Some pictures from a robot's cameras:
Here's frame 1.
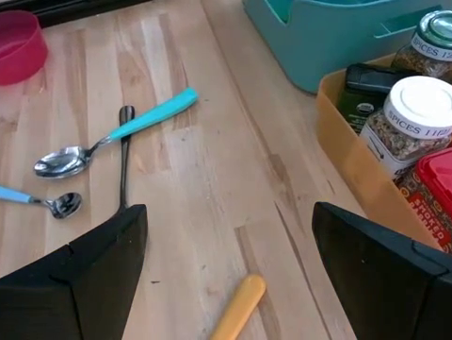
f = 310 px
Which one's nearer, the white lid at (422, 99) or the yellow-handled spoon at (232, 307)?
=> the white lid
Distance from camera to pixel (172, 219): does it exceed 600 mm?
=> no
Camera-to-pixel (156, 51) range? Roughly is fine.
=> 422 mm
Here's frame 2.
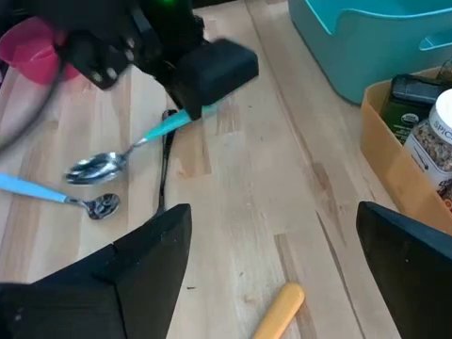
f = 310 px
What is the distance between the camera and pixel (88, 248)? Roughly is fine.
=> 293 mm
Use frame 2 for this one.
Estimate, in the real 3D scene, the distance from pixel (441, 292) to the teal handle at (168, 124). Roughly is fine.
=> 299 mm
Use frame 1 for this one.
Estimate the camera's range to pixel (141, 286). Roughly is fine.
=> 258 mm
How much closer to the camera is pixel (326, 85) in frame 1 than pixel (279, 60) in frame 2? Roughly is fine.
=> 127 mm
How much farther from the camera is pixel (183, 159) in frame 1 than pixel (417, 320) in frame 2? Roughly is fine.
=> 251 mm
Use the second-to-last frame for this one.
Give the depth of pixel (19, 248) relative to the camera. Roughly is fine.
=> 281 mm
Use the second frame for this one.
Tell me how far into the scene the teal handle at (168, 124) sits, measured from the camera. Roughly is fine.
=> 332 mm
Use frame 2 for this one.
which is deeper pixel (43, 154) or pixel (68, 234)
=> pixel (43, 154)
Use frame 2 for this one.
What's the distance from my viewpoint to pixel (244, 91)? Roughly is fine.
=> 381 mm
